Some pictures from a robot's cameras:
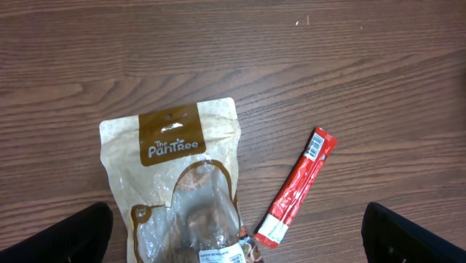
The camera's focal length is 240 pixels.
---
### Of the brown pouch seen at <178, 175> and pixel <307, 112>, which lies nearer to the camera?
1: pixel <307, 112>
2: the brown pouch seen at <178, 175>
2: the brown pouch seen at <178, 175>

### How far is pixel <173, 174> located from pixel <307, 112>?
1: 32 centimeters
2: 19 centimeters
2: 19 centimeters

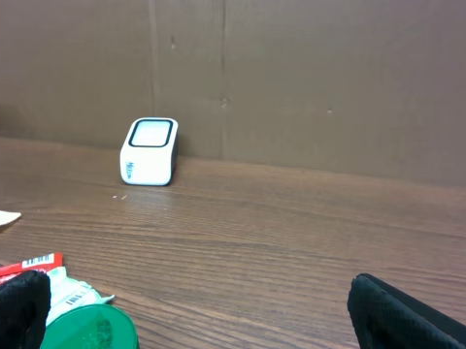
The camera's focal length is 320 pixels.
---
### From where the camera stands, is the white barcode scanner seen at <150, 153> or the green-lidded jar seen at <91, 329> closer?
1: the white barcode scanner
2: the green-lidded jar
2: the green-lidded jar

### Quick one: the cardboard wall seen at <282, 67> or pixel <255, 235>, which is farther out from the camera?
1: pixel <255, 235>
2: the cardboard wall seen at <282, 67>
2: the cardboard wall seen at <282, 67>

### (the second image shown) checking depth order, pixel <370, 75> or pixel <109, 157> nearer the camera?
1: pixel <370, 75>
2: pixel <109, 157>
1: pixel <370, 75>

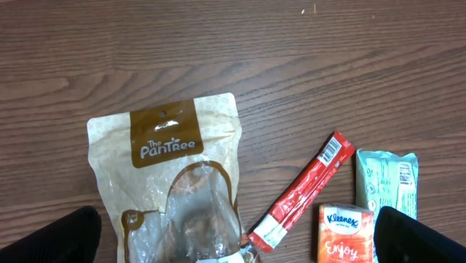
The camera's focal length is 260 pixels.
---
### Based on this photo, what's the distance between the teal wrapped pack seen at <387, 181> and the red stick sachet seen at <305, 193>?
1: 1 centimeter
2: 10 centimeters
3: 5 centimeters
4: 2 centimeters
2: 10 centimeters

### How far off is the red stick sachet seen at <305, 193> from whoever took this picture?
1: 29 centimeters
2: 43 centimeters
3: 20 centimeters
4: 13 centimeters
1: 29 centimeters

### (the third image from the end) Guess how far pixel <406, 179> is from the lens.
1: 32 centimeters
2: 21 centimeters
1: 32 centimeters

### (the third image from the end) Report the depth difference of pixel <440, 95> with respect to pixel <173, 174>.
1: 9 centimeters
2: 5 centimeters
1: 9 centimeters

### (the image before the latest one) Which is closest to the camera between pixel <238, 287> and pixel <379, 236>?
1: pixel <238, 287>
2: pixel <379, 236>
1: pixel <238, 287>

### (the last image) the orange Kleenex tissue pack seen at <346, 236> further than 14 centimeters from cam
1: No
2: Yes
2: Yes

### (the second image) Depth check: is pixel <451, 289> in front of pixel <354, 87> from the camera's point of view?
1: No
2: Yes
2: Yes

